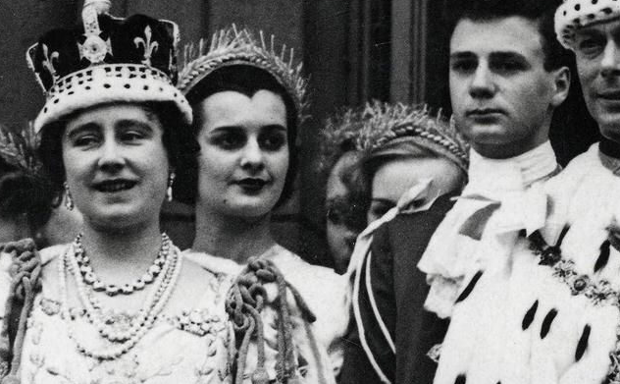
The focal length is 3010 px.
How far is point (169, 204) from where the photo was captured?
757 cm

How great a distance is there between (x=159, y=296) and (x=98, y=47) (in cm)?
61

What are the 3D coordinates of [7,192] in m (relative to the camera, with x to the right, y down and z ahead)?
(-0.78, 0.00, 7.75)

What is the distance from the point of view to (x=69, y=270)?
6863 millimetres

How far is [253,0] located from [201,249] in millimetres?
760

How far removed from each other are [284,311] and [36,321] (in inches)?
22.2

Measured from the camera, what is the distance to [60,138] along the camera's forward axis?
6.97 metres

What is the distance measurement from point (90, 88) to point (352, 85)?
45.4 inches

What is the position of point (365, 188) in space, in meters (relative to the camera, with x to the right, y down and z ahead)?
(0.14, -0.01, 7.63)

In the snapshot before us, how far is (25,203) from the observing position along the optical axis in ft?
25.4

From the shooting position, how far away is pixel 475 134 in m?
7.48

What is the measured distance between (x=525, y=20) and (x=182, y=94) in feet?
3.02

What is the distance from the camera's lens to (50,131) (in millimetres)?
6987

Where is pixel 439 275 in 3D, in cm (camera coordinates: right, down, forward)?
(31, 20, 729)

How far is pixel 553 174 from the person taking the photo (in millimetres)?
7361

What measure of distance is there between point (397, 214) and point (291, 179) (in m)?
0.29

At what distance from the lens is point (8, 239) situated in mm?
7693

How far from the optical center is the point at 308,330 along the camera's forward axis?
6930 mm
